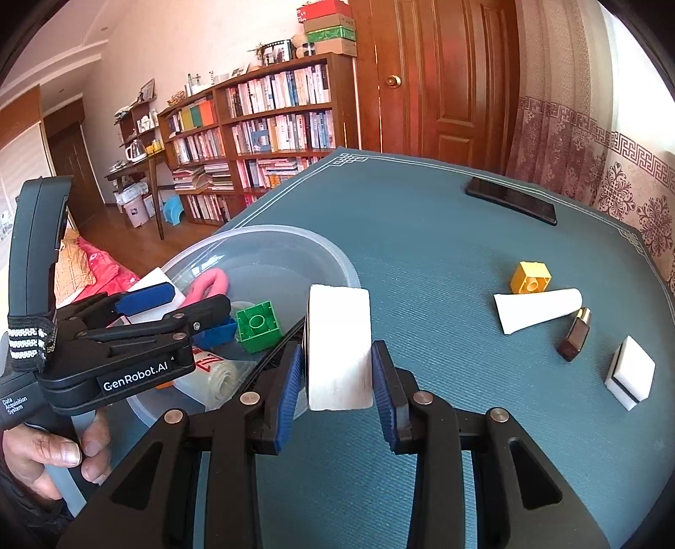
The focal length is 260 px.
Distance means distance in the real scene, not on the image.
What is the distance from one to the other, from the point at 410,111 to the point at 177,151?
1.791m

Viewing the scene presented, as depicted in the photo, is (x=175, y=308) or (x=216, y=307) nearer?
(x=216, y=307)

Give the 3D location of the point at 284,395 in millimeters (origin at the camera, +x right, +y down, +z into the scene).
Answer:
(-16, 38, 79)

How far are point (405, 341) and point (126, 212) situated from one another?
10.687 feet

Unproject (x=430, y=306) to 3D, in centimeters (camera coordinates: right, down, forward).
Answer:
(8.5, 2.1, 21.3)

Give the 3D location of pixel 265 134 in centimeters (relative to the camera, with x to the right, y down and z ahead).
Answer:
(-38.8, -85.0, 128.6)

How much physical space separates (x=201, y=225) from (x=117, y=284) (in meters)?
1.174

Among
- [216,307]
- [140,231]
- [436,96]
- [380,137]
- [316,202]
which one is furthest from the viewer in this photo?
[140,231]

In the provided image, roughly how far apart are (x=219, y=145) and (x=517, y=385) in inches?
73.93

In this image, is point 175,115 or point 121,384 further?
point 175,115

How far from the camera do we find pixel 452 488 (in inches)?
1.55

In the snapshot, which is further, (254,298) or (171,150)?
(171,150)

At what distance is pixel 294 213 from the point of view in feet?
1.187

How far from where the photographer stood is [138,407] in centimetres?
12.9

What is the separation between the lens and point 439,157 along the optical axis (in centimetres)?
109.8

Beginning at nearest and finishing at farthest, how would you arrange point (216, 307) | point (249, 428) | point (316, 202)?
1. point (249, 428)
2. point (216, 307)
3. point (316, 202)

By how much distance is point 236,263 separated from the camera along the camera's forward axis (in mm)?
272

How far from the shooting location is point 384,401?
8.1cm

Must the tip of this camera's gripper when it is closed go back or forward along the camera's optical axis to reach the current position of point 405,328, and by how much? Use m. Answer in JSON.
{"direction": "forward", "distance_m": 0.072}

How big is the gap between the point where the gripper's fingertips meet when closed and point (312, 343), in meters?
0.027

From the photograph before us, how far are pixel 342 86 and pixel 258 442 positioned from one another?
131.9 centimetres

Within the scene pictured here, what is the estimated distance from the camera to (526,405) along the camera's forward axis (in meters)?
0.133

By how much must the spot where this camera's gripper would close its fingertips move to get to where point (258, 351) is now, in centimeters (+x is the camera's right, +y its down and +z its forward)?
(-5.9, 1.7, 6.1)

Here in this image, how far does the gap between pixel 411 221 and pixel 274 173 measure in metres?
1.356

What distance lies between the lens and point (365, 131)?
1.205 m

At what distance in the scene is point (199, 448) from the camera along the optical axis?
0.060 meters

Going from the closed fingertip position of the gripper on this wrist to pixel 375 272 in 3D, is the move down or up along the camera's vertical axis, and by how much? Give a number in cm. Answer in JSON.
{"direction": "up", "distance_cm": 4.6}
